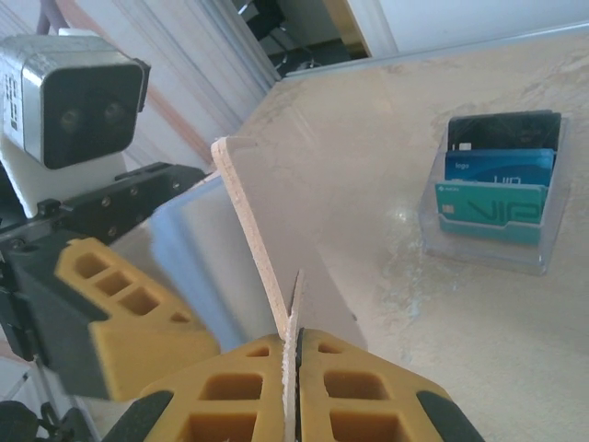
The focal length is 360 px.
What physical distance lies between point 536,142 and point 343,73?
46.1 centimetres

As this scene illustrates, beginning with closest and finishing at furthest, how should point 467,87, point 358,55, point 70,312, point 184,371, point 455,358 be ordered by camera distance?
point 184,371 < point 70,312 < point 455,358 < point 467,87 < point 358,55

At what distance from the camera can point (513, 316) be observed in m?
0.29

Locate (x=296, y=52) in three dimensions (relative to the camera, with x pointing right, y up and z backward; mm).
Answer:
(38, 1403, -3041)

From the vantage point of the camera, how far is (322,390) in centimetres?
6.4

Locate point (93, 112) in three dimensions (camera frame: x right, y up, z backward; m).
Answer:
(-0.079, 0.042, -0.143)

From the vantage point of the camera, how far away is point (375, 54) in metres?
0.77

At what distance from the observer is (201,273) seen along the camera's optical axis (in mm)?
104

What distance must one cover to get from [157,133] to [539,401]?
73.8cm

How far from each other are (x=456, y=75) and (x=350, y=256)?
1.031 ft

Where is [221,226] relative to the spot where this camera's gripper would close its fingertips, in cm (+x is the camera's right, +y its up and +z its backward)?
(-2.1, 3.2, -1.0)

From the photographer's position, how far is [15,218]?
6.55 inches

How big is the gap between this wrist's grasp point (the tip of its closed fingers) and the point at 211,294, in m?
0.03

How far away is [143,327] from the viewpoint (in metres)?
0.11

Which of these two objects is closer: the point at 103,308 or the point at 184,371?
the point at 184,371

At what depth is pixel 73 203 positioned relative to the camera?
15.4 centimetres

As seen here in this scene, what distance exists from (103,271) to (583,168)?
1.311 ft

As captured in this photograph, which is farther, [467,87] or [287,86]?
[287,86]

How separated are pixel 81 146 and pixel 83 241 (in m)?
0.04

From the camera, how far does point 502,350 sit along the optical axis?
0.28m

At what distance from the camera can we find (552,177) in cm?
29.1

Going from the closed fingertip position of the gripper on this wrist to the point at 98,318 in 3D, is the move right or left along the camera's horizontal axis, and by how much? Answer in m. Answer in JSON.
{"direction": "left", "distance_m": 0.060}

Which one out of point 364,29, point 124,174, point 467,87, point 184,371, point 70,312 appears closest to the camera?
point 184,371

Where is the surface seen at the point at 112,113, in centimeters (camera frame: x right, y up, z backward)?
(-7.5, 4.4, -15.0)

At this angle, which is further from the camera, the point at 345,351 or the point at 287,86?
the point at 287,86

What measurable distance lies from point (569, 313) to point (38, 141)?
1.143 ft

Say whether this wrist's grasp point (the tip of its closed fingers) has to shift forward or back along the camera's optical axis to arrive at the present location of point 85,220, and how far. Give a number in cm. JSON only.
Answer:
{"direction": "forward", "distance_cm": 6.1}
